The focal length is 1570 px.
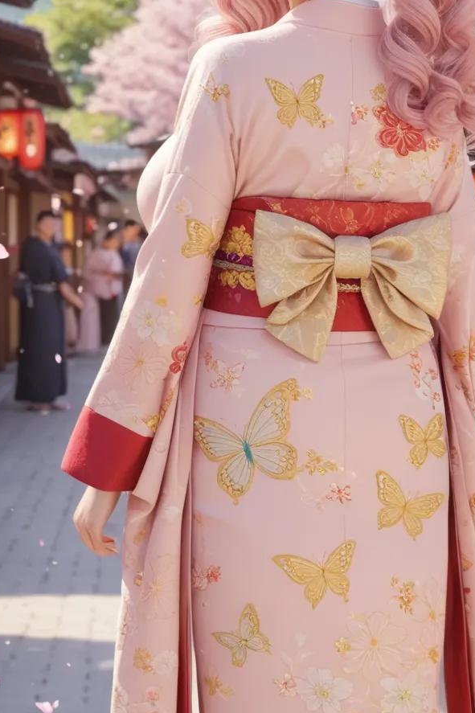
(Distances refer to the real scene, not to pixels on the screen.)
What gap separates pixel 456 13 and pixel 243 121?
491 millimetres

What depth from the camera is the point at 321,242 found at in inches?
117

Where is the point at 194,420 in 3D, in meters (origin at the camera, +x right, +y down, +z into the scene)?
(-0.08, 0.12, 3.01)

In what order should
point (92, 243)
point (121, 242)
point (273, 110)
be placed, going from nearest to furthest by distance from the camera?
point (273, 110) → point (121, 242) → point (92, 243)

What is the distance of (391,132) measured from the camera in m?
3.03

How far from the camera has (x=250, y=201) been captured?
2.99 meters

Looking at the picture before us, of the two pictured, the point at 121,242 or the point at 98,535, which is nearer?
the point at 98,535

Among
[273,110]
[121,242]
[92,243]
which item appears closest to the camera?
[273,110]

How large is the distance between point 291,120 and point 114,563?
6077 mm

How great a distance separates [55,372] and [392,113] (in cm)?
1380

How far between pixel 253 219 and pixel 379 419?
450 millimetres

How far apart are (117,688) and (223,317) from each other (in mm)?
743

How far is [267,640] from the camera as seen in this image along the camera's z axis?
295cm

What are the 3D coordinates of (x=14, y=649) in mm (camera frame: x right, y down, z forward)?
(-958, 1255, 6721)

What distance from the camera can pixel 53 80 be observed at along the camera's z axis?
20.7 meters

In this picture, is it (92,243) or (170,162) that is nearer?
(170,162)

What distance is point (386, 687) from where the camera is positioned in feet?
9.75

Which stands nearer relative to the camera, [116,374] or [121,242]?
[116,374]

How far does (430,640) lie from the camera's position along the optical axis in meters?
3.04

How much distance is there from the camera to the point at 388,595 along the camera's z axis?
298cm

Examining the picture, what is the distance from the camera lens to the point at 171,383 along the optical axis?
117 inches

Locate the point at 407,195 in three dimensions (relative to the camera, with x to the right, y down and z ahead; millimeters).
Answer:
(334, -316, 3082)

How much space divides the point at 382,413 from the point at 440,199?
0.48 m
